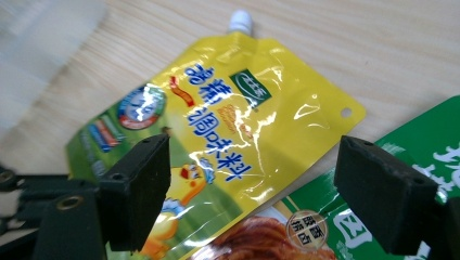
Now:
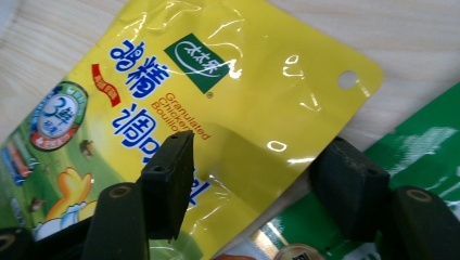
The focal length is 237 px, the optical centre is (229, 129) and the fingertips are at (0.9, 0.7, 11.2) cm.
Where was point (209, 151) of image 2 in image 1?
[253, 146]
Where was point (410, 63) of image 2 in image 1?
[381, 108]
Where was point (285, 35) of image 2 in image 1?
[309, 81]
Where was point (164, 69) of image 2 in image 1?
[228, 89]
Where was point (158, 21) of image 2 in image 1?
[225, 57]
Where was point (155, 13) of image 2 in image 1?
[222, 51]
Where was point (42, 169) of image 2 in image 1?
[129, 142]
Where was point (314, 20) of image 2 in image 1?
[326, 73]
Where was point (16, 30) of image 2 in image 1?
[97, 38]
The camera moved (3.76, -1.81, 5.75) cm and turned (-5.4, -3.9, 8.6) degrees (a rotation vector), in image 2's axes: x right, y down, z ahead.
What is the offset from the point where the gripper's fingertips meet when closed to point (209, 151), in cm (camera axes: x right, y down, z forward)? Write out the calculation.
Match in image 1: (253, 146)
Lens distortion: small
Without the rotation = (253, 146) rotated by (5.4, 3.9, -8.6) degrees = (270, 119)
Parallax in x = 270 - 209 = 61 px
Pixels from centre = 270 - 229 = 41 px
Depth = (focal length * move right - pixels from centre * move ahead) / parallax = (237 * 3.76 - 41 * 5.75) / 61 = (891.12 - 235.75) / 61 = 655.37 / 61 = 10.7 cm
Right of the camera = (x - centre x) * depth / focal length = (209 - 229) * 10.7 / 237 = -0.9 cm
Down from the camera = (y - centre y) * depth / focal length = (151 - 129) * 10.7 / 237 = 1.0 cm
Offset = (right, down, depth) - fingertips = (-0.9, 1.0, 10.7) - (0.9, 0.7, 11.2) = (-1.8, 0.3, -0.5) cm
Would the fingertips close on that exact spot? yes
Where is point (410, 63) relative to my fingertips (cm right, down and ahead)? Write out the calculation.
Match in image 1: (381, 108)
Lens distortion: small
Without the rotation = (381, 108) rotated by (5.4, 3.9, -8.6) degrees = (401, 58)
Parallax in x = 401 - 410 = -9 px, too small to triangulate
Depth by eye: about 10.2 cm
Right of the camera = (x - centre x) * depth / focal length = (410 - 229) * 10.2 / 237 = 7.8 cm
Down from the camera = (y - centre y) * depth / focal length = (63 - 129) * 10.2 / 237 = -2.8 cm
Offset = (right, down, depth) - fingertips = (7.8, -2.8, 10.2) - (0.9, 0.7, 11.2) = (6.9, -3.5, -1.0) cm
Would the fingertips close on that exact spot? no
